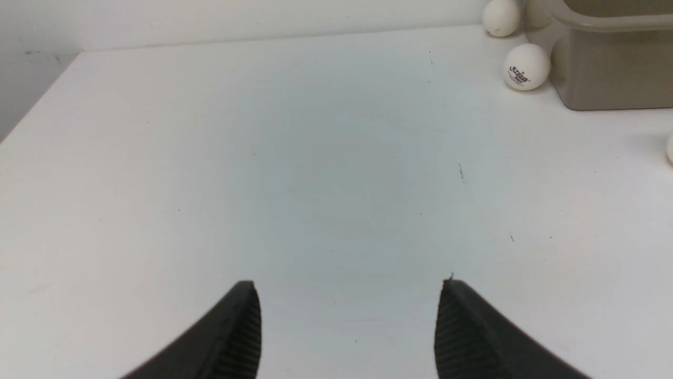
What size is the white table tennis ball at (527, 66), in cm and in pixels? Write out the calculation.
Actual size ≈ 3.9 cm
Edge pixels: (527, 43), (527, 90)
Size in pixels = 90 − 43 = 47 px
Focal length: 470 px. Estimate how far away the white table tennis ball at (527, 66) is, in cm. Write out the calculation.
Depth = focal length × actual size / size in pixels = 470 × 3.9 / 47 = 39.0 cm
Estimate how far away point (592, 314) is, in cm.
26.2
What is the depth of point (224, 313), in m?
0.096
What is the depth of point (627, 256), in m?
0.290
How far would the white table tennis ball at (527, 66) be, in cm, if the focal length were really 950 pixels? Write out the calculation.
Depth = focal length × actual size / size in pixels = 950 × 3.9 / 47 = 78.8 cm
